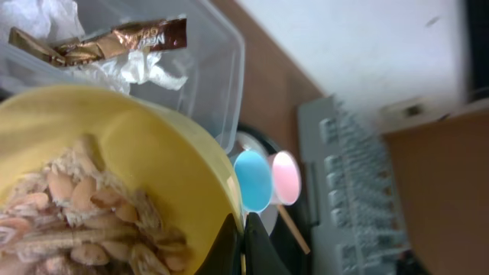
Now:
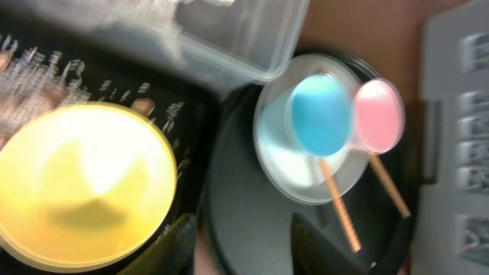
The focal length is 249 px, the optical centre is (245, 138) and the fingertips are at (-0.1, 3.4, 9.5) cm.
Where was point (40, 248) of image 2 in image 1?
out of view
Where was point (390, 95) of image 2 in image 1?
[292, 163]
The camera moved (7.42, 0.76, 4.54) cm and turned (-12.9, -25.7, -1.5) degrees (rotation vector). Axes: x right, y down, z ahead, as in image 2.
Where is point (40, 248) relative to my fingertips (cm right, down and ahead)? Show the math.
Match in image 1: out of view, so can't triangulate
Estimated depth ≈ 18.9 cm
Right of the camera ≈ -15.7 cm
Down from the camera ≈ 8.5 cm
Offset = (right, down, depth) - fingertips = (-15.7, 8.5, 18.9) - (-0.1, 3.4, 9.5) = (-15.6, 5.1, 9.4) cm
Would closing now pinch that exact spot? no
